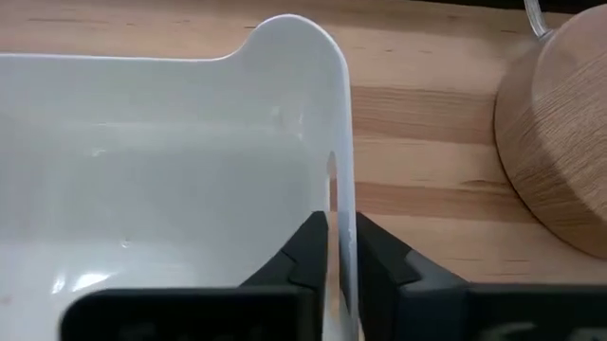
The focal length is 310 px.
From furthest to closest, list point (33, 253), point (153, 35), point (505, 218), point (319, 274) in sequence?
point (153, 35) > point (505, 218) > point (33, 253) > point (319, 274)

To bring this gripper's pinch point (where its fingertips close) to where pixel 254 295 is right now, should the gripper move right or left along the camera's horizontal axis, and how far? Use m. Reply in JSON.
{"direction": "left", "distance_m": 0.017}

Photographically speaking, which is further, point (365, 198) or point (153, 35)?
point (153, 35)

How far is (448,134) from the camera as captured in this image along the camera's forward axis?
18.1 centimetres

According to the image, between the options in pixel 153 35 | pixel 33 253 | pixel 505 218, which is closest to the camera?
pixel 33 253

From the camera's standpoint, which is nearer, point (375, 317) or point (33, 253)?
point (375, 317)

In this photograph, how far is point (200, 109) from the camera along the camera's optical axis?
0.163 metres

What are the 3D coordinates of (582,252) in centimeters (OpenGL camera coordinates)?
(14.9, -4.4, -16.6)

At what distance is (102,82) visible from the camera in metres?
0.157

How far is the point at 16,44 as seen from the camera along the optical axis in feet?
0.606

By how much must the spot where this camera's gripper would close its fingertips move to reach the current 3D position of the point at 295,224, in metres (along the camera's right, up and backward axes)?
(-0.017, -0.008, -0.048)

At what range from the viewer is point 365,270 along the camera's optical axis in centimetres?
8.0

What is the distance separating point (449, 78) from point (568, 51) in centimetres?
5.8

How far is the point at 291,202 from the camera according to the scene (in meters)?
0.159

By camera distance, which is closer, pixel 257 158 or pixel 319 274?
pixel 319 274

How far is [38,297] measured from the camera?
14.2cm

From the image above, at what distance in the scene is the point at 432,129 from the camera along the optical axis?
0.181 meters

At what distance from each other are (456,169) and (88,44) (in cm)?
23.3

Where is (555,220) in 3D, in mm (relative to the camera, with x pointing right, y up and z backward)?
(128, -25, -158)

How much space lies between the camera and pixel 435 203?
17.0 centimetres

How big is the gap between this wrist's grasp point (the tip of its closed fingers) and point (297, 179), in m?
0.056

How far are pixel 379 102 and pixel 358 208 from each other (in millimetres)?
66

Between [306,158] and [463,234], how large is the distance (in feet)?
0.310

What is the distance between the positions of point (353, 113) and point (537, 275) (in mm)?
133

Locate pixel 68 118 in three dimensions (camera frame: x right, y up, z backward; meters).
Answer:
(-0.125, 0.028, -0.159)

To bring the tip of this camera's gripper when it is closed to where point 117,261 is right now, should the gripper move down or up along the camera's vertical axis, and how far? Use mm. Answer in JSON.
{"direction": "down", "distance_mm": 26}

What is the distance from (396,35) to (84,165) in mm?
195
